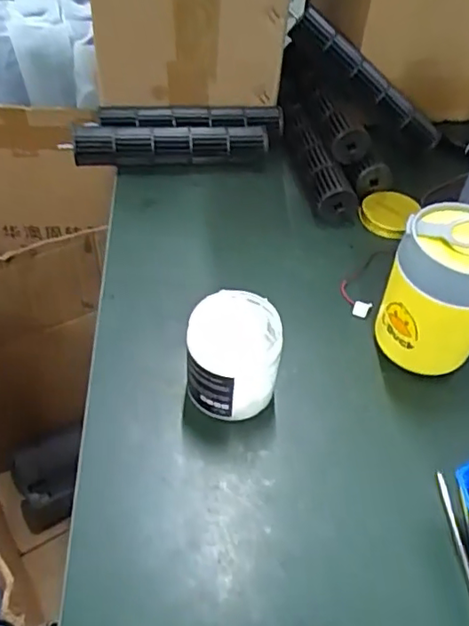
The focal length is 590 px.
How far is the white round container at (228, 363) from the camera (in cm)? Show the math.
Endpoints: (234, 289), (234, 421)
True size ≈ 10.8 cm
Size in the image = 421 − 289 = 132 px
Depth = focal length × true size ÷ size in the image = 590 × 10.8 ÷ 132 = 48.3 cm
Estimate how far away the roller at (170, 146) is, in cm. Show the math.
Endpoints: (73, 146), (269, 147)
True size ≈ 23.3 cm
Size in the image = √((269 − 73)² + (147 − 146)²) = 196 px
Depth = focal length × true size ÷ size in the image = 590 × 23.3 ÷ 196 = 70.1 cm
